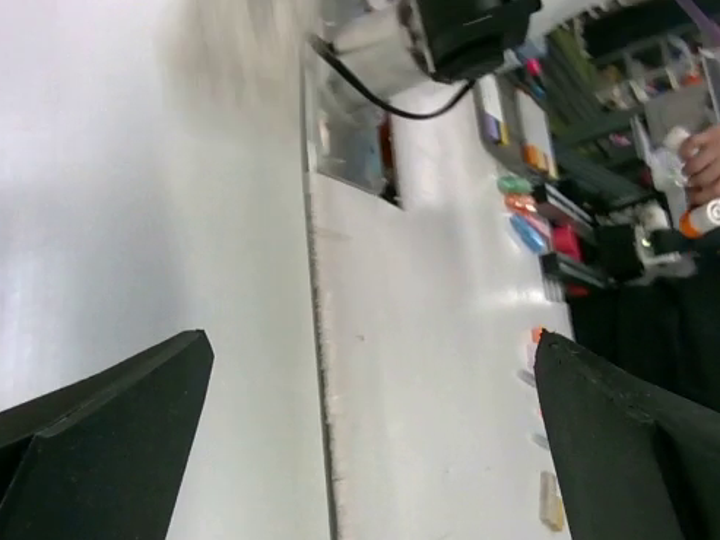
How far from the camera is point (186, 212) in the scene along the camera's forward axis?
328 millimetres

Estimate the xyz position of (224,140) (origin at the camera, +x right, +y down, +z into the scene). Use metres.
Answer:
(-0.085, -0.081, 0.364)

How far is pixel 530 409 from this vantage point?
67.9 centimetres

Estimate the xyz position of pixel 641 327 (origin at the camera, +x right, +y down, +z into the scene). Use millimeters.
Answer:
(501, 102, 986)

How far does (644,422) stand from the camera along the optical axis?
83 mm

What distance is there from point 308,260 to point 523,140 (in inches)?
21.88

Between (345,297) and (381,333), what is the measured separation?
49mm

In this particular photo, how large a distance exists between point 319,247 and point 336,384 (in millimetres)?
98

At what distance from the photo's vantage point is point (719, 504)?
2.50 inches

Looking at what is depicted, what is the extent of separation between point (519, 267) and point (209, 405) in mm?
535

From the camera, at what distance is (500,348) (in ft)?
2.112

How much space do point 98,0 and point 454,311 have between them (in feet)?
1.291

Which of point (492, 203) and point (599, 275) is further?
point (599, 275)

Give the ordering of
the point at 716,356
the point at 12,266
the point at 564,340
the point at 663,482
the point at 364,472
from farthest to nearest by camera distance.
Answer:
the point at 716,356 > the point at 364,472 > the point at 12,266 > the point at 564,340 > the point at 663,482

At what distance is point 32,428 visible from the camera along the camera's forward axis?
88mm

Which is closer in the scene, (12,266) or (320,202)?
(12,266)

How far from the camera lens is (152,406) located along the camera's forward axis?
120 millimetres

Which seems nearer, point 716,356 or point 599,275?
point 716,356

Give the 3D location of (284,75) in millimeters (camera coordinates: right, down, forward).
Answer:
(-56, -145, 430)

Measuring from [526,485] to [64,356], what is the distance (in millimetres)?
519

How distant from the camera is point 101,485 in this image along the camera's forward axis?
99mm

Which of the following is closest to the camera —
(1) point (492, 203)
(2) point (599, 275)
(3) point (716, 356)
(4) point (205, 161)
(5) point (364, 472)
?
(4) point (205, 161)

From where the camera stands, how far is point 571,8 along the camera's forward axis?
37.0cm
